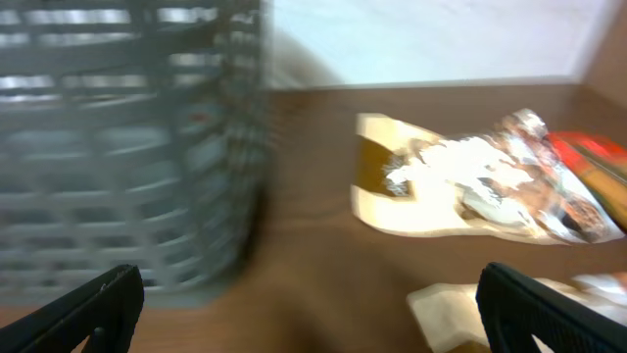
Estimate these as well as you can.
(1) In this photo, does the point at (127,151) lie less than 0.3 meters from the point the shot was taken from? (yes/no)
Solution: Yes.
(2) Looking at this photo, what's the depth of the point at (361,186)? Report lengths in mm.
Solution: It's 328 millimeters away.
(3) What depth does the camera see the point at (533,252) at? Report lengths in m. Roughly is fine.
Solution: Roughly 0.29 meters.
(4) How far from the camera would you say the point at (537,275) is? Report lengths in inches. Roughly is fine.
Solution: It's roughly 10 inches from the lens.
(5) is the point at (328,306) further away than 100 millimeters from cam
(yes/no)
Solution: Yes.
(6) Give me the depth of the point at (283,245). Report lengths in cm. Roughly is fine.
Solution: Estimated at 30 centimeters.
